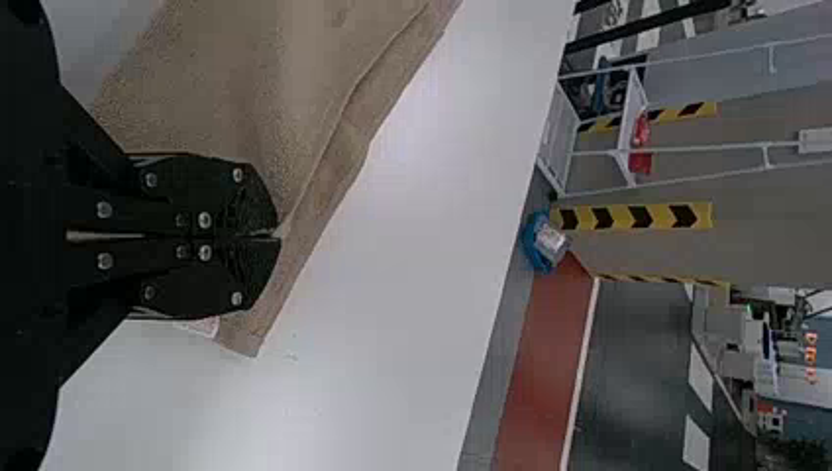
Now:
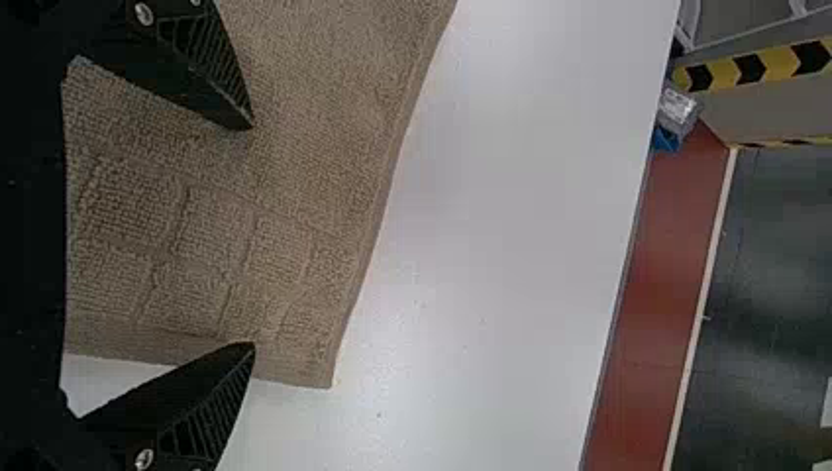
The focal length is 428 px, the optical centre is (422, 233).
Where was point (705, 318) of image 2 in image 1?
[576, 430]
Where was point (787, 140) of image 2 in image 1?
[632, 276]
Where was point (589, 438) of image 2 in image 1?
out of view
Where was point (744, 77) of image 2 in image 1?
[599, 224]
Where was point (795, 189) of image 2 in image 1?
[643, 318]
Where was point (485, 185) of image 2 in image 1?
[404, 276]
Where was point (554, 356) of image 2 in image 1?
[438, 403]
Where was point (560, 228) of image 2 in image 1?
[448, 311]
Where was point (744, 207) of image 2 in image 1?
[605, 329]
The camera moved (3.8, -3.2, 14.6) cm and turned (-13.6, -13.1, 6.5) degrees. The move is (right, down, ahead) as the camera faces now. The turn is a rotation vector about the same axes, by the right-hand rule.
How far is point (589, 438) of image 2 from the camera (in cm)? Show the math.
In image 1: out of view, so can't triangulate
Depth by eye ≈ 190.2 cm
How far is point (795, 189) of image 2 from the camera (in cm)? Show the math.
In image 1: (643, 318)
Lens distortion: small
Corrected for the turn = (643, 318) rotated by (13.6, 13.1, -6.5) degrees = (786, 185)
Shift in x = 786 − 795 = -9 px, too small to triangulate
Depth by eye ≈ 337.6 cm
